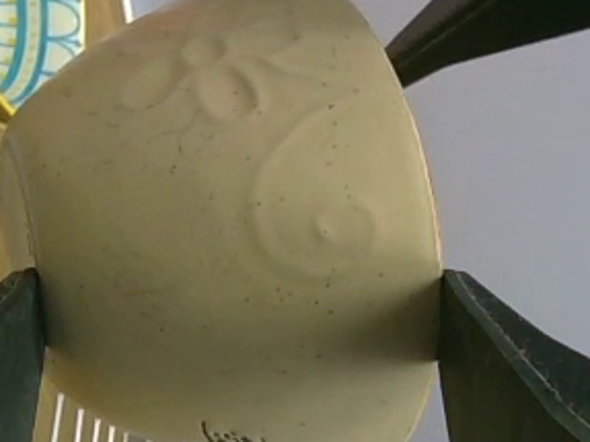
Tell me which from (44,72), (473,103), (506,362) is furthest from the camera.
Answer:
(473,103)

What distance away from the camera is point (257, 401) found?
0.452 feet

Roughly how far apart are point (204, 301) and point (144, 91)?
38 mm

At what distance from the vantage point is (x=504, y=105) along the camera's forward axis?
0.665 m

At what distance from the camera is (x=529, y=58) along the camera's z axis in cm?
64.6

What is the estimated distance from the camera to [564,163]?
68.1cm

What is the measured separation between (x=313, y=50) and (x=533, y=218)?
1.972 feet

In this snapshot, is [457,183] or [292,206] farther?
[457,183]

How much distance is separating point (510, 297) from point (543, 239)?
6.4 centimetres

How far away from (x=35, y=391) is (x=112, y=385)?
0.013 meters

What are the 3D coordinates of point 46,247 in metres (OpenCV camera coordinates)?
(-0.043, 0.005, 0.139)

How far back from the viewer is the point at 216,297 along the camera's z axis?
0.132 meters

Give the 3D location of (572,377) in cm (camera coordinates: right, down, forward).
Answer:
(3.1, 1.8, 9.3)

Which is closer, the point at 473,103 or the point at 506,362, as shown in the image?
the point at 506,362

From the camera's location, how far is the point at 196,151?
0.439ft

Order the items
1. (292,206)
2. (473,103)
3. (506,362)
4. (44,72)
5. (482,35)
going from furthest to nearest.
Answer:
(473,103)
(44,72)
(482,35)
(292,206)
(506,362)

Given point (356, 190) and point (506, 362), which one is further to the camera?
point (356, 190)

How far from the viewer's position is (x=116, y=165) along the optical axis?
0.135 m

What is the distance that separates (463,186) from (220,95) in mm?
586

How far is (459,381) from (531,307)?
0.650 m

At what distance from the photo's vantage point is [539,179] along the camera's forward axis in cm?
69.0

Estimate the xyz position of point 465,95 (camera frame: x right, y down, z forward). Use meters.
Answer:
(0.140, -0.104, 0.665)

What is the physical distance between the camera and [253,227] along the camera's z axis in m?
0.132
